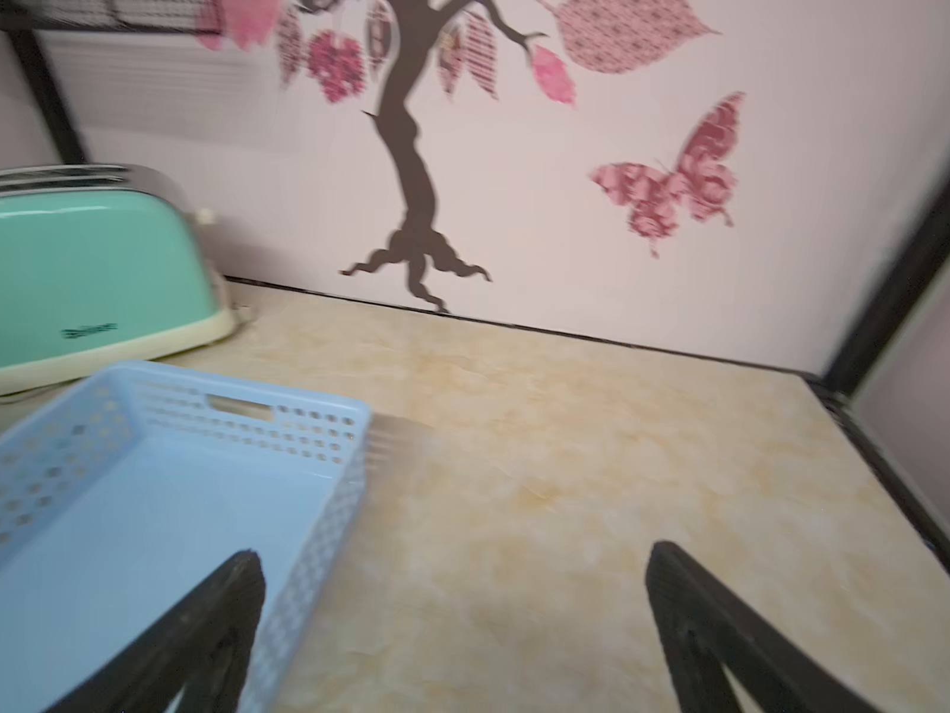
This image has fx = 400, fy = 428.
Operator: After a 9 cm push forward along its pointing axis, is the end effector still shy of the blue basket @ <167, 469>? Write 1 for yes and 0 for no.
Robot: 1
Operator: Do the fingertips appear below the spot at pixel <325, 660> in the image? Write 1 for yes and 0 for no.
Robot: 0
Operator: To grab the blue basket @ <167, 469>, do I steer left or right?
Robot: left
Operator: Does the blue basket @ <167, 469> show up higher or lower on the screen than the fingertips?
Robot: higher
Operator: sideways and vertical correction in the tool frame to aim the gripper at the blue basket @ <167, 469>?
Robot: 26.7 cm to the left / 17.3 cm down
